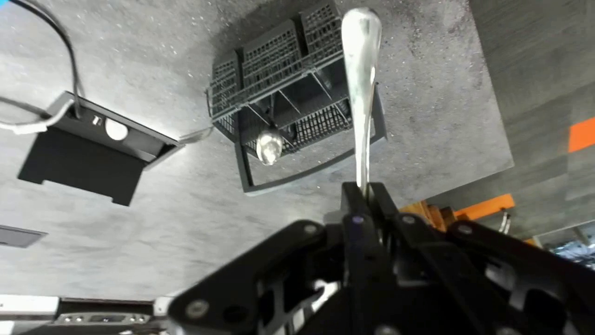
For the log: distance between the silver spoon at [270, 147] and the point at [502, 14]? 186.9 cm
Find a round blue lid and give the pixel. I don't see the round blue lid anywhere in the frame.
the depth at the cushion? I can't tell, because I don't see any cushion.
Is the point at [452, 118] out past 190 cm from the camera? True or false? false
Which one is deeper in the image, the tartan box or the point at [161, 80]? I can't find the tartan box in this picture.
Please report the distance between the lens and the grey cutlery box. 47.2 cm
